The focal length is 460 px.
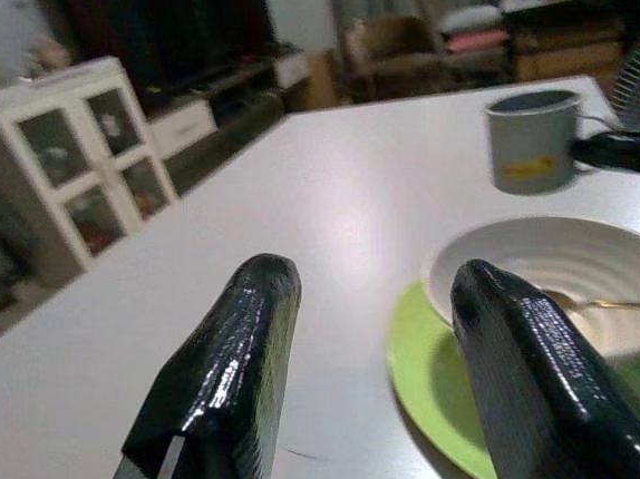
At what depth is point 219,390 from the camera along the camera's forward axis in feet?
0.200

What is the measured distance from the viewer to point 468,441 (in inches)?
9.97

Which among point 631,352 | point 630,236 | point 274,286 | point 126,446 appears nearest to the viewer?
point 126,446

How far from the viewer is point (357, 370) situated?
1.031 feet

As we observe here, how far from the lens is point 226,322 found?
71mm

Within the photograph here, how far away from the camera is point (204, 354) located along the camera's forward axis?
0.217ft

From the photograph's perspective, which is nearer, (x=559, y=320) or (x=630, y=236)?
(x=559, y=320)

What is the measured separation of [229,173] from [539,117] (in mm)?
572

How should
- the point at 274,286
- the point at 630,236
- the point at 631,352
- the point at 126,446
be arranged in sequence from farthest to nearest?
the point at 630,236 > the point at 631,352 > the point at 274,286 > the point at 126,446

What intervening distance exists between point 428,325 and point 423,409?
0.074 metres

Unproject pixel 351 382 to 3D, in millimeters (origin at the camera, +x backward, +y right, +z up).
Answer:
(-306, 21, -96)

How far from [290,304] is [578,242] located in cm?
30.2

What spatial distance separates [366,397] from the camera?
293 mm

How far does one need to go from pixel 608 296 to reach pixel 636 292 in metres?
0.019

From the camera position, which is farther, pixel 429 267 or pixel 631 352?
pixel 429 267

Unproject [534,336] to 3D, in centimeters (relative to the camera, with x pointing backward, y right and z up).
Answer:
(-6.6, 3.2, -1.4)

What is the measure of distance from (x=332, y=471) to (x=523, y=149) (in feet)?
0.892

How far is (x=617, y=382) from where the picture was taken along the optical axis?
0.196ft

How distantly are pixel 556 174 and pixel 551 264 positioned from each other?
0.254ft

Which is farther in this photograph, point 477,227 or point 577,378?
point 477,227

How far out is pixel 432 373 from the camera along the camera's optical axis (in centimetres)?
29.7

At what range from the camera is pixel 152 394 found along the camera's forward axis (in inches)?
2.50

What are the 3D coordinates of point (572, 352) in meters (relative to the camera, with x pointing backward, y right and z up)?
(-0.063, 0.036, -0.016)
